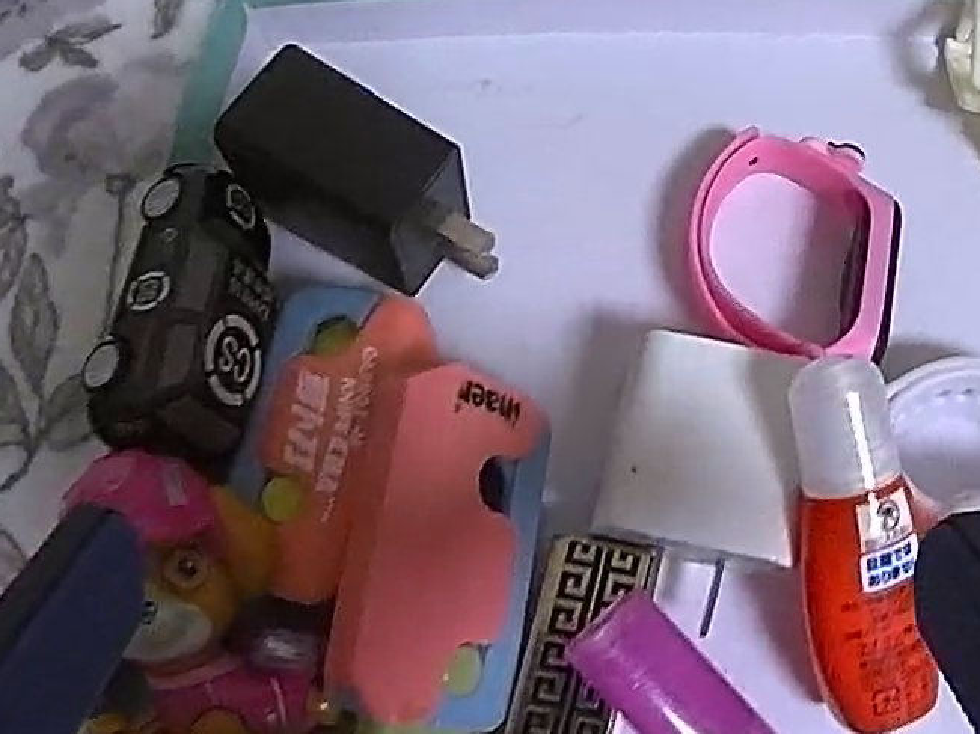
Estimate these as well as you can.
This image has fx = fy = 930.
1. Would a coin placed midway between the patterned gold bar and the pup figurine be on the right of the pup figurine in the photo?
yes
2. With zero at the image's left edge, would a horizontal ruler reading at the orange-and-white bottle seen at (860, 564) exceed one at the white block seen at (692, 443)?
yes
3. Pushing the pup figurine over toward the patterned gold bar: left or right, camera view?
right
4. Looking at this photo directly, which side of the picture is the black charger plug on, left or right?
left
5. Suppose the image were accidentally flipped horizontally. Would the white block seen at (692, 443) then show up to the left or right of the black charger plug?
left
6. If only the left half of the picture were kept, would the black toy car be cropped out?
no
